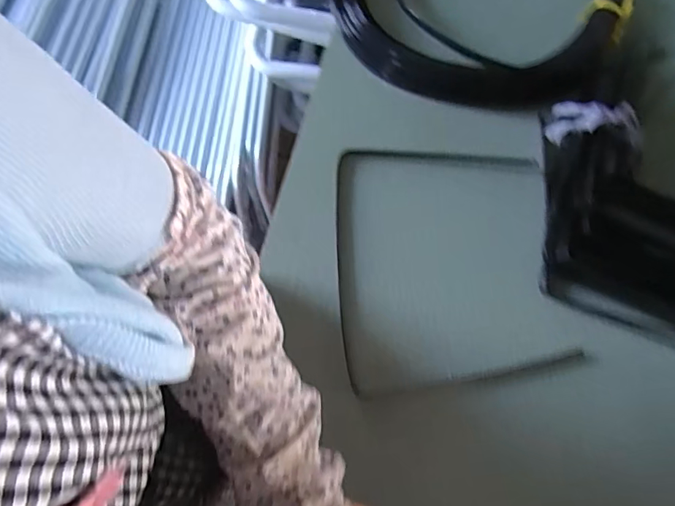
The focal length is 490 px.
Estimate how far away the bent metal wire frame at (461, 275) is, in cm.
61.0
